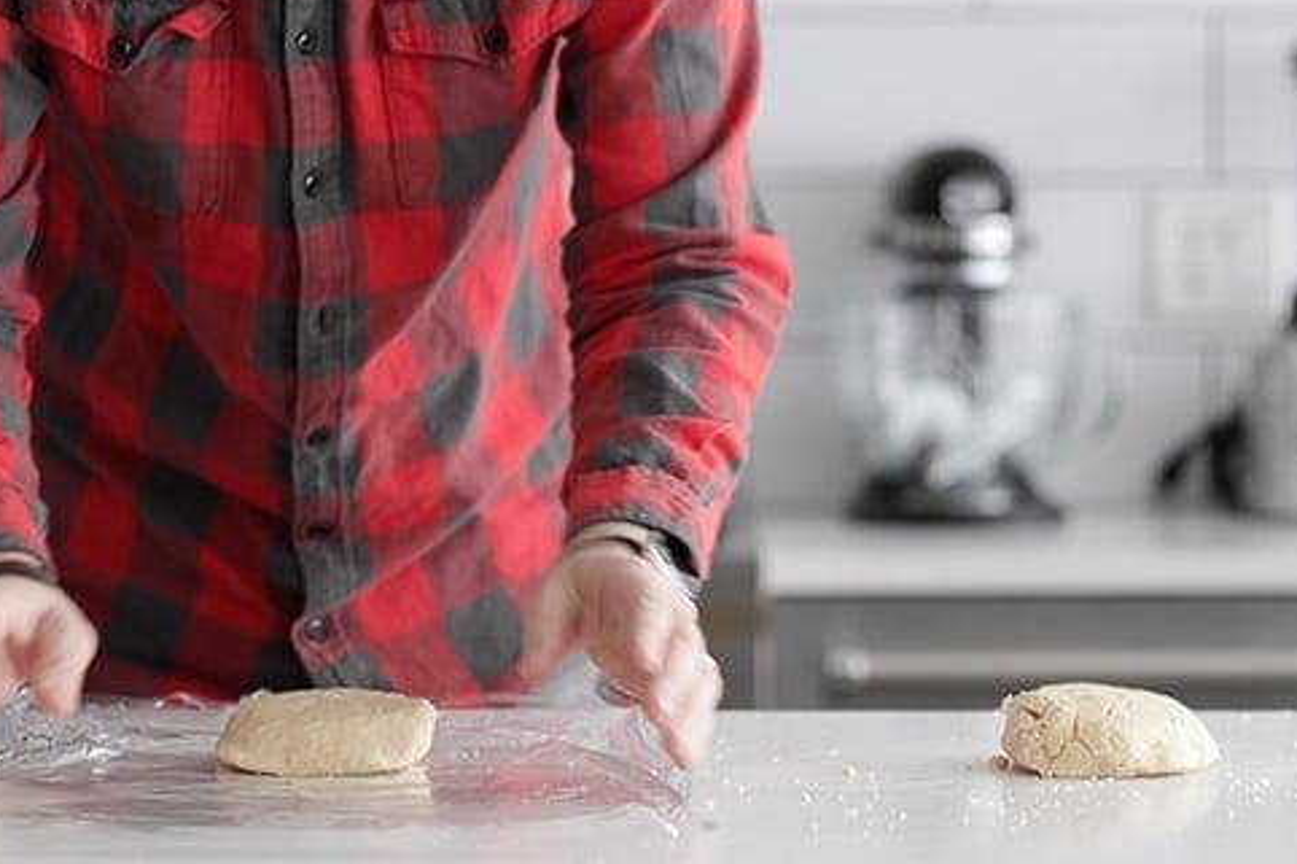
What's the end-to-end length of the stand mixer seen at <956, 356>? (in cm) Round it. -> Approximately 34 centimetres.
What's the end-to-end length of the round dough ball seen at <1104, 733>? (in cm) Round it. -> Approximately 12 centimetres.
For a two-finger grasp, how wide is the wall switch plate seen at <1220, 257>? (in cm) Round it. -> Maybe 13 centimetres.
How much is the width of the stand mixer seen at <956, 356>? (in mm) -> I'd say 211 millimetres.
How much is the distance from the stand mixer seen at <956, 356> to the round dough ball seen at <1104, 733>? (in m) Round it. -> Roughly 1.48 metres.
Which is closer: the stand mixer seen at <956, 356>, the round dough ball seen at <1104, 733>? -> The round dough ball sits closer.
